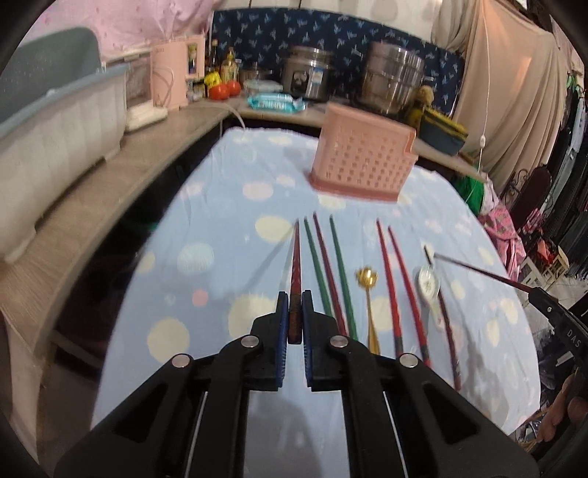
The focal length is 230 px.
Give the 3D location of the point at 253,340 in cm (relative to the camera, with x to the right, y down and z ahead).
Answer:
(-1.5, 3.8, 7.8)

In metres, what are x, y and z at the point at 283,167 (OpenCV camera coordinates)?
(-0.022, -0.139, 0.428)

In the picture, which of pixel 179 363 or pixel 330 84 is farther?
pixel 330 84

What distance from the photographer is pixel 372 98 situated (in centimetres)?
78.8

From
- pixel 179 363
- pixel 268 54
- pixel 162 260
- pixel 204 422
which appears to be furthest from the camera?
pixel 268 54

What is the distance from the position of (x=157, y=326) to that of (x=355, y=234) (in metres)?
0.286

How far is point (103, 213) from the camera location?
0.703ft

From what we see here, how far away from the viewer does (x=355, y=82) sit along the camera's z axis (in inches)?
40.65

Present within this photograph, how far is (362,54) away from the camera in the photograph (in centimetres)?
87.5

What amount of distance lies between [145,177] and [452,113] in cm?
142.5

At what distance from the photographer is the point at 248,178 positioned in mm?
379

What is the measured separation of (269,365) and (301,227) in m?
0.257

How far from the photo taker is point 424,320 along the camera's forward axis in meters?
0.242

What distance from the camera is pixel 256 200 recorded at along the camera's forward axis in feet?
1.119

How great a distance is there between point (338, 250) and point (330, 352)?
23.0 centimetres

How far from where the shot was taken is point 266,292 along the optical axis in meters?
0.240

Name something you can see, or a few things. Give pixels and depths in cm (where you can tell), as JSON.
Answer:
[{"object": "blue dotted tablecloth", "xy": [228, 206], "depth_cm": 32.3}, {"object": "pink appliance", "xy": [176, 74], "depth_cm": 47.7}, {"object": "pink perforated holder", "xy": [362, 163], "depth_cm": 35.6}, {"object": "grey tub", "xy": [56, 128]}, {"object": "gold spoon", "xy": [369, 294], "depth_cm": 26.0}, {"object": "dark red chopstick", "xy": [295, 265]}]

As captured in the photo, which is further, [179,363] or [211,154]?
[211,154]
